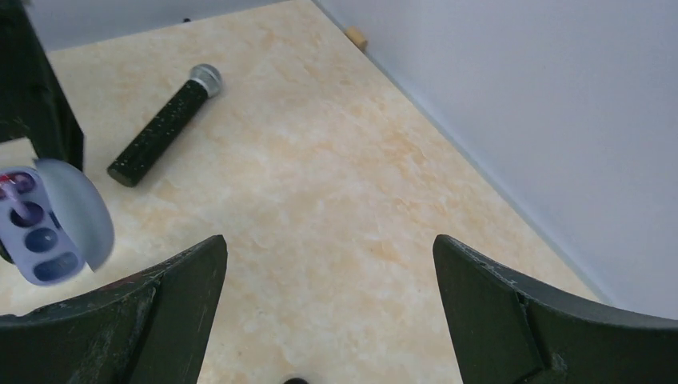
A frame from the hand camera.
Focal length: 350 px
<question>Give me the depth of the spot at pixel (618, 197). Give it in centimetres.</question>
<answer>The camera is 48.6 cm from the spot at pixel (618, 197).</answer>
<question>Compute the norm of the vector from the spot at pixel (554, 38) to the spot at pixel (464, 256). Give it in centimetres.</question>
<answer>approx 48.7 cm</answer>
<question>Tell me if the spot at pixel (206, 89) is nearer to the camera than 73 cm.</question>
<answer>Yes.</answer>
